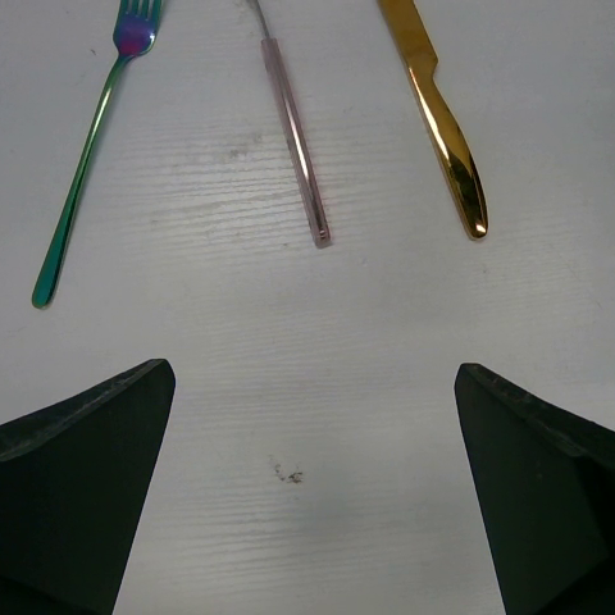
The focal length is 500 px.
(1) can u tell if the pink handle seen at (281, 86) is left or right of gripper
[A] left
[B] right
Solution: A
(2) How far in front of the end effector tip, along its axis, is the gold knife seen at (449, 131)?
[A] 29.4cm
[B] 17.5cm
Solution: B
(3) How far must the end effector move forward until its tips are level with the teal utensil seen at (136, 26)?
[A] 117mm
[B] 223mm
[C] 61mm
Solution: B
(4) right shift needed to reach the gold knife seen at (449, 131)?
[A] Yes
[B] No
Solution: A
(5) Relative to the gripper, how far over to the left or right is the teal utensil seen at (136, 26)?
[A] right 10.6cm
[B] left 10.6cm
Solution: B
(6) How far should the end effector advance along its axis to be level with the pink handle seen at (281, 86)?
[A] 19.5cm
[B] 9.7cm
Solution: A
